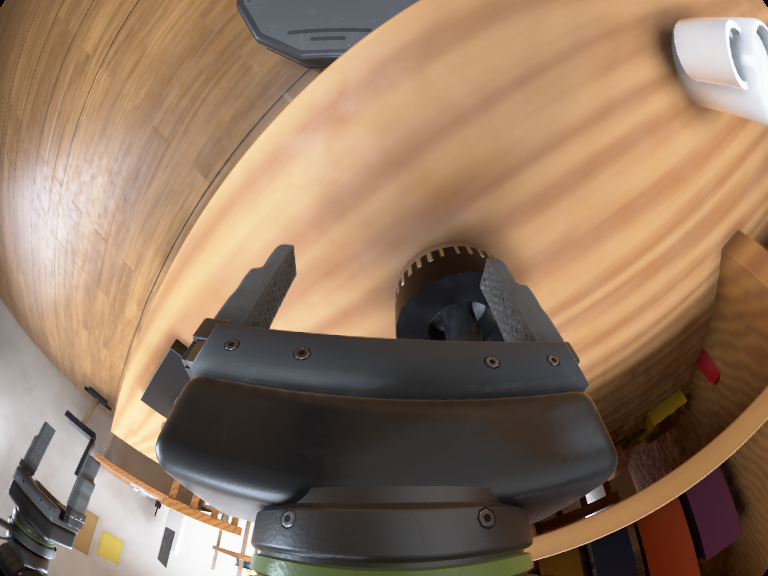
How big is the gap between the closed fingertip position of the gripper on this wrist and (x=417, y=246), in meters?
0.067

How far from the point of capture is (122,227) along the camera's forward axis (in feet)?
3.201

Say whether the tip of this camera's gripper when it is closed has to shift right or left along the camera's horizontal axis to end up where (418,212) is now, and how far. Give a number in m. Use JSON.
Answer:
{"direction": "right", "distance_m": 0.022}

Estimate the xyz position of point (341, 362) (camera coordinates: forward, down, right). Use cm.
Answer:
(6.9, 1.9, -1.1)

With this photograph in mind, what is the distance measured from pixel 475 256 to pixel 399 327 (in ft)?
0.248

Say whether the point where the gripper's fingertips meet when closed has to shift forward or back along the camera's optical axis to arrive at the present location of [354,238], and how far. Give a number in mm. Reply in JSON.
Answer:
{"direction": "forward", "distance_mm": 56}

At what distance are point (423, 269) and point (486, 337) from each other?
0.076 metres

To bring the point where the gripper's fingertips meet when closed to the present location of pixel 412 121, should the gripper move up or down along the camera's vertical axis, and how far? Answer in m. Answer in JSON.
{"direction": "up", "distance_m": 0.099}

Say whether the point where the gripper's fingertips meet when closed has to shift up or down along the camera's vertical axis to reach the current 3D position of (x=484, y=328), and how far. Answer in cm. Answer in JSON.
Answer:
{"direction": "down", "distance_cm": 4.6}

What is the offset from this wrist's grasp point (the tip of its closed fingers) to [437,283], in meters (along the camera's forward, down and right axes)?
(0.022, 0.010, 0.031)

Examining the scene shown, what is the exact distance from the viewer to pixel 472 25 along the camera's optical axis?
5.00 inches

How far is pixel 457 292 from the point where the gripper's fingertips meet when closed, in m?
0.055

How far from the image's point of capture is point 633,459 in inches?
61.29

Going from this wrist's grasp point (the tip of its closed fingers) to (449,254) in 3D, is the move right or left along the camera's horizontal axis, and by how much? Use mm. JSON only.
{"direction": "right", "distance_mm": 43}

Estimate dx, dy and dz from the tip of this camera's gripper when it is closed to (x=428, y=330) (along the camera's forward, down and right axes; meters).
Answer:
(0.061, 0.047, 0.032)

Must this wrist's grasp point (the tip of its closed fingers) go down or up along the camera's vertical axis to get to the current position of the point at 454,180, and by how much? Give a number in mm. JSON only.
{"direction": "up", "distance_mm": 64}

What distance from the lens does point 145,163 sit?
0.823 m

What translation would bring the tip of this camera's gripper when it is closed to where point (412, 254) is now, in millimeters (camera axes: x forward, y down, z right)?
(64, -14, 19)

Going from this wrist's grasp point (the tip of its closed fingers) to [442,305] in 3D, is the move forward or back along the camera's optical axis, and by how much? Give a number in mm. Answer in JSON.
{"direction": "forward", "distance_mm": 32}

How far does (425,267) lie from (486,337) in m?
0.076
